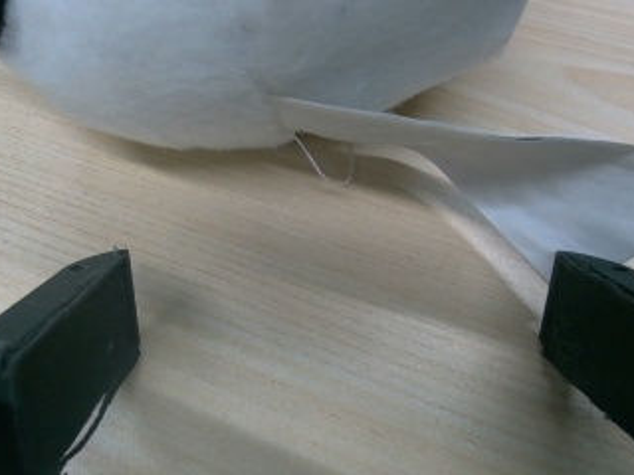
- Taking depth into account, what's the distance between point (339,238) and point (609,92), in mm?
- 102 millimeters.
- How far back from the lens is point (609,92), in mm?
- 138 millimeters.
- Next: point (46,44) or point (452,181), which is closer to the camera?
- Point (46,44).
- What depth would a depth sensor at the camera report for point (268,190), in mm?
- 116 millimeters.
- What distance is point (129,377) from the camera at, in mm?
- 93 millimeters.
